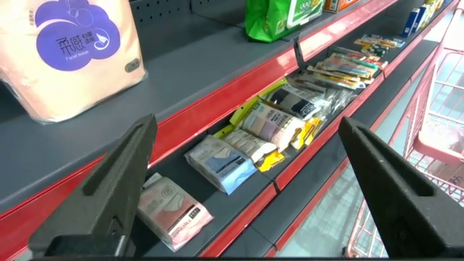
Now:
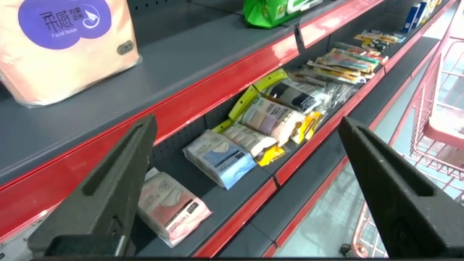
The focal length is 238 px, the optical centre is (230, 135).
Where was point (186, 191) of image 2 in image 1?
[188, 197]
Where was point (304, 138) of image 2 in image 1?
[304, 143]
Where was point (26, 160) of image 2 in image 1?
[43, 177]
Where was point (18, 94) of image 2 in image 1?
[33, 112]
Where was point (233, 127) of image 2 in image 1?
[234, 132]
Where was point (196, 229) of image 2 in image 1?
[198, 234]
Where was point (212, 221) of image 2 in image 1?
[214, 226]
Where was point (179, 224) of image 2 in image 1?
[181, 229]
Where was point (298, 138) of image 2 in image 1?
[297, 143]
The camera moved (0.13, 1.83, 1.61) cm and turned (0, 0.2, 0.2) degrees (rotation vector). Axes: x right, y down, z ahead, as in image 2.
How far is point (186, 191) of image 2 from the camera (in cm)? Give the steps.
In image 1: (188, 197)
Lens distortion: small
Corrected for the turn = (188, 197) rotated by (0, -0.2, -0.2) degrees = (187, 197)
Parallax in y = 197 - 191 = 6 px, too small to triangulate
Depth by eye ≈ 61.2 cm
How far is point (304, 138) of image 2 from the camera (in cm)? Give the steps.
In image 1: (304, 143)
Lens distortion: small
Corrected for the turn = (304, 143) rotated by (0, -0.2, -0.2) degrees = (303, 143)
Parallax in y = 143 - 138 = 5 px, too small to triangulate
Depth by eye ≈ 77.6 cm
